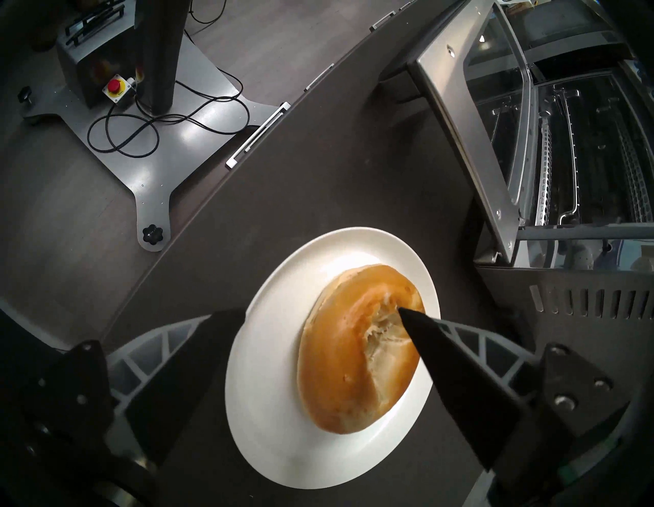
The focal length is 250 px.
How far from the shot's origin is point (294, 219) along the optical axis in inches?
6.22

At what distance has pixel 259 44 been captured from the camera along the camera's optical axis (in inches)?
40.18

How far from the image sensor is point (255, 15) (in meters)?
1.009

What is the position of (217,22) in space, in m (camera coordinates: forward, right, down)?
(0.910, -0.472, -0.998)

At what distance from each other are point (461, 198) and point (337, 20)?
1642mm

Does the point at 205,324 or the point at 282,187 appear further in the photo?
the point at 282,187

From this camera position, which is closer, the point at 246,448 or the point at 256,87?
the point at 246,448

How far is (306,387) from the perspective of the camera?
12.7 centimetres

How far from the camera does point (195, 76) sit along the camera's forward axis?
80.5 cm

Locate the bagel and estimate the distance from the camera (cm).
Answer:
(347, 354), 12.8 cm

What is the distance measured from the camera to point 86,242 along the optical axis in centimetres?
65.8

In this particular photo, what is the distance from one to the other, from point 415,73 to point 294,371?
18.9 centimetres

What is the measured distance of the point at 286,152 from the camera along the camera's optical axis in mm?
157

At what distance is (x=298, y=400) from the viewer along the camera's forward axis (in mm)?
148

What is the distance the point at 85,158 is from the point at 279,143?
90.9 cm

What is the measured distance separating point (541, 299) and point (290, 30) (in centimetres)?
151.3

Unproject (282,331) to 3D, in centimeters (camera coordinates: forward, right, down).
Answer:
(14.6, -2.5, 5.0)

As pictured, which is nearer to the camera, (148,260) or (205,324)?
(205,324)
